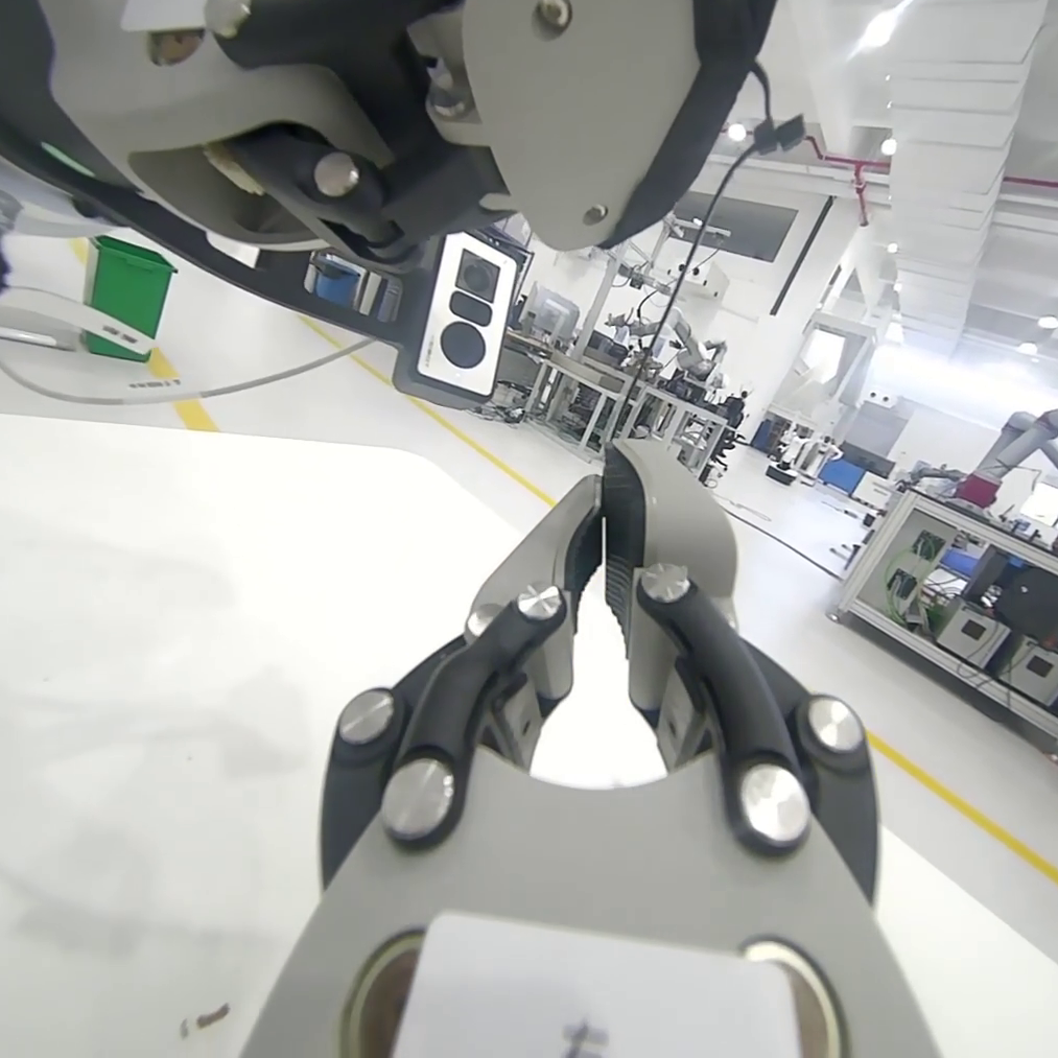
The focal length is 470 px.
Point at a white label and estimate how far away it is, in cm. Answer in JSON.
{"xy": [497, 987], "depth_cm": 4.3}
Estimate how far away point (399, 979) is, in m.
0.046
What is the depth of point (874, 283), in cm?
574.6
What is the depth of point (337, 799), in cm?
6.1
